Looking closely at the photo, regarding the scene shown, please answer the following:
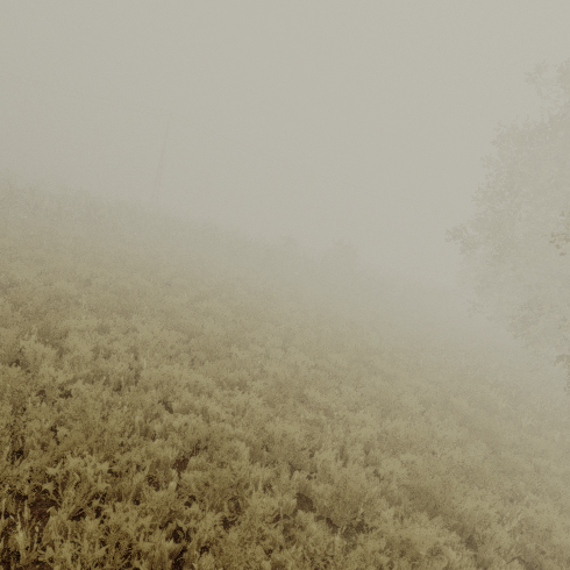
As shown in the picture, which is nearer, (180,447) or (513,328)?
(180,447)

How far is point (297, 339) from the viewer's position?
430 inches

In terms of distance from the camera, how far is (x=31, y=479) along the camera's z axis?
413 centimetres

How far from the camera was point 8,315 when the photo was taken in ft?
23.4

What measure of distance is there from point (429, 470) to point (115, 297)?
26.8 feet

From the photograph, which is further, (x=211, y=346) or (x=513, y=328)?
(x=513, y=328)

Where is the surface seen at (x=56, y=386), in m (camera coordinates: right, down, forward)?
(-3.57, 1.60, 5.47)

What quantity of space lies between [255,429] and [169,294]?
265 inches

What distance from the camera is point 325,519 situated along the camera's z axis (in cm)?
502

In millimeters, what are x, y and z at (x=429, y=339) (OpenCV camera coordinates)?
(6487, 2526, 17313)

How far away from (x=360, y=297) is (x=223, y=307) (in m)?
14.7

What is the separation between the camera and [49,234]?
1612 cm

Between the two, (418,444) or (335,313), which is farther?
(335,313)

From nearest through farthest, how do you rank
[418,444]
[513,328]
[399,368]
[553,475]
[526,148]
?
[418,444] → [553,475] → [399,368] → [513,328] → [526,148]

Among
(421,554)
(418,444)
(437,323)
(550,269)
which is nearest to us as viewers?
(421,554)

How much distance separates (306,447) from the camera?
600 cm

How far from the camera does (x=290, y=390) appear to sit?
7438mm

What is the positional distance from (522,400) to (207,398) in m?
10.3

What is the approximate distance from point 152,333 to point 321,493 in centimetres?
576

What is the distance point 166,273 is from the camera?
1441cm

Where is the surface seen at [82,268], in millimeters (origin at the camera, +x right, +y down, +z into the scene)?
(-6826, -529, 12023)

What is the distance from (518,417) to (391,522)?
772 cm
